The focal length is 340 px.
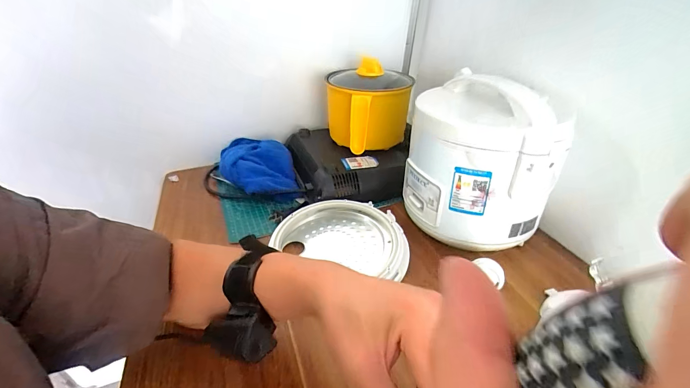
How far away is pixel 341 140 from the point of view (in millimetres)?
664

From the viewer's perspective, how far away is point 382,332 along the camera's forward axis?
0.21 metres

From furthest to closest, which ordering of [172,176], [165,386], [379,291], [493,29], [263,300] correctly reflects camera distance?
[493,29] → [172,176] → [165,386] → [263,300] → [379,291]

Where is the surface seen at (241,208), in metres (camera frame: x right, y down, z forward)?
(-0.190, 0.026, 0.618)

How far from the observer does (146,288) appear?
29.7 centimetres

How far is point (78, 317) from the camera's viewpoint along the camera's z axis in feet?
0.87

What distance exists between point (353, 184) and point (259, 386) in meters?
0.36

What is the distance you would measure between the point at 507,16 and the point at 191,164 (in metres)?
0.82

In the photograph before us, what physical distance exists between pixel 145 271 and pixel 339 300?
188 mm

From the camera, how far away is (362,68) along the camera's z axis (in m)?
0.62

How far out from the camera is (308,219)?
1.815 ft

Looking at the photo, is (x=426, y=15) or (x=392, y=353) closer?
(x=392, y=353)

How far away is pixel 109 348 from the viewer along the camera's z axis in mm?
300

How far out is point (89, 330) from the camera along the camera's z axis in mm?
280

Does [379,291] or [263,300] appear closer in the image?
[379,291]

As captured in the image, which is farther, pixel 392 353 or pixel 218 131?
pixel 218 131

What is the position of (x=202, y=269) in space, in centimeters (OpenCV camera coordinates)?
(-15.1, 8.0, 35.6)

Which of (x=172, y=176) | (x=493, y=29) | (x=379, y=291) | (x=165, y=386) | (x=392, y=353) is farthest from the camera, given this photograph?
(x=493, y=29)

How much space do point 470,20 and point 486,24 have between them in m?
0.05

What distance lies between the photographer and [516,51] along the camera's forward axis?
89.8 cm

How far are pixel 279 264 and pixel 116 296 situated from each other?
0.13 metres

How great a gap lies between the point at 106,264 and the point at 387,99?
1.571 feet

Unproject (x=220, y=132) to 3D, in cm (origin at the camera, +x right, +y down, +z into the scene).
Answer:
(-23.7, -11.7, 63.8)
